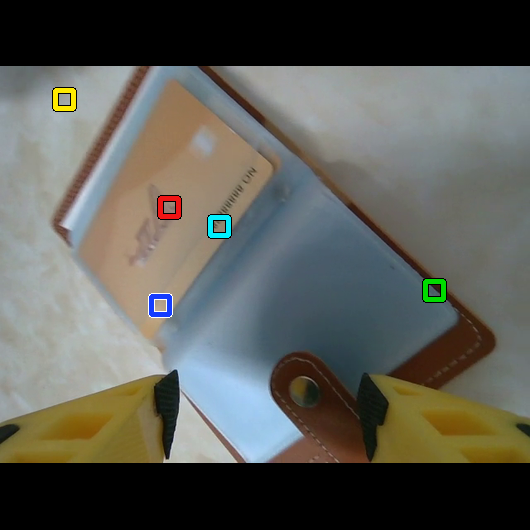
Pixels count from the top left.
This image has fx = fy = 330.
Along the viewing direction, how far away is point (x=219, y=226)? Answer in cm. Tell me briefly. Point (x=219, y=226) sits about 11.3 cm away.
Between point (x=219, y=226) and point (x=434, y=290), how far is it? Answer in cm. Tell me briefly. Around 7.0 cm.
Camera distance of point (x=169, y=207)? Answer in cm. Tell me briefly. Estimated at 12.0 cm.
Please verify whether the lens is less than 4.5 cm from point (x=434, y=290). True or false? false
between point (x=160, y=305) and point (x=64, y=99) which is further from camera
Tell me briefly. Point (x=64, y=99), I'd say.
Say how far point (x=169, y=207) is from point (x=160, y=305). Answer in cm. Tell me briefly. ~3.9 cm
